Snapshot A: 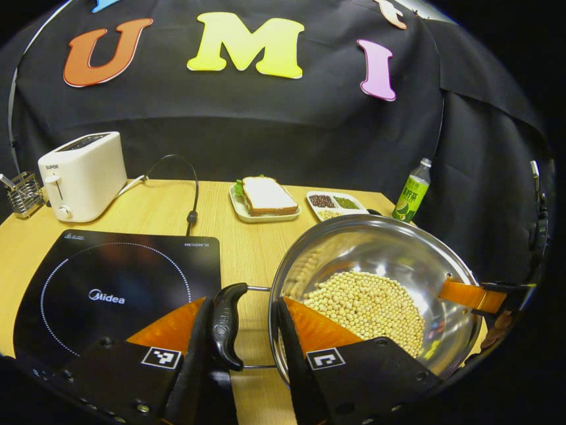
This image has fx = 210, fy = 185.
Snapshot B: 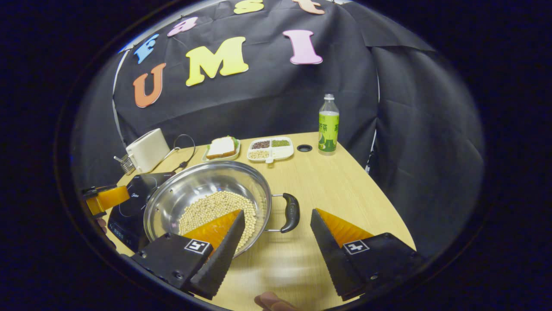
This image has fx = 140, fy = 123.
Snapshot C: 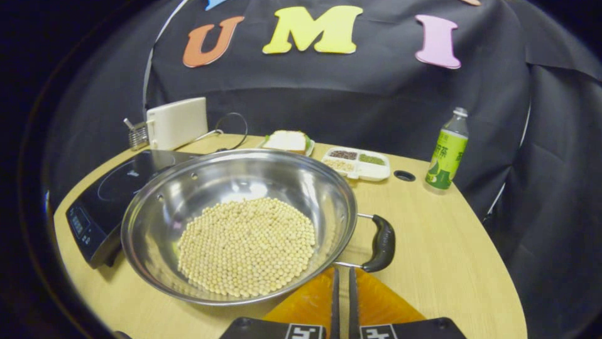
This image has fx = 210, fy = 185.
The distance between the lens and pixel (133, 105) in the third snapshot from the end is 16.0 inches.
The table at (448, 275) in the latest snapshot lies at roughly 6.5 inches from the camera.
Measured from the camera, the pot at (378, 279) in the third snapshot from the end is 9.6 inches away.
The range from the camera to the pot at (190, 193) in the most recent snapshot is 10.7 inches.
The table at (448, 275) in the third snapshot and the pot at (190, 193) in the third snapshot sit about 14.8 inches from each other.
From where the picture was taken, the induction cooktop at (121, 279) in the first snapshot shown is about 6.7 inches away.
